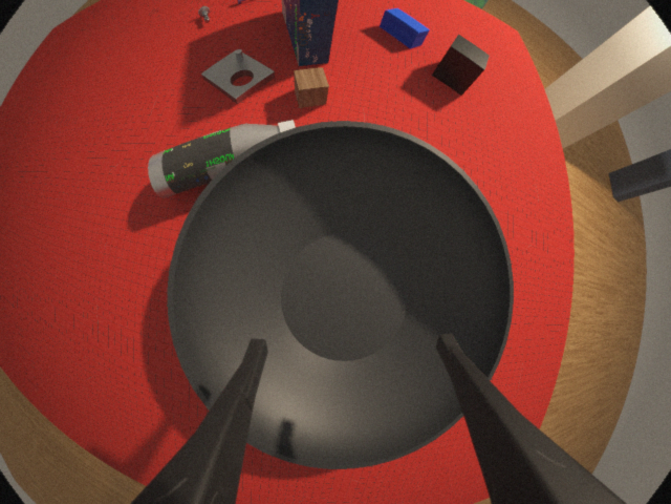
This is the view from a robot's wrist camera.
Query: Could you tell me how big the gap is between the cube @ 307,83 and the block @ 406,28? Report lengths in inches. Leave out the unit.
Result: 6
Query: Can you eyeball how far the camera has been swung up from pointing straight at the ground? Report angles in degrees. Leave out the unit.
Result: 9
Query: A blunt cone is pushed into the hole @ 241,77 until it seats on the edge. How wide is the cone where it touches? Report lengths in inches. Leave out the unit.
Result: 1
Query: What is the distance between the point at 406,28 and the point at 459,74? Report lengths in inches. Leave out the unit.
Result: 4
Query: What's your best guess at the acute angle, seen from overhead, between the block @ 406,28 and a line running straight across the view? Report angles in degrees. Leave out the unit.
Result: 49
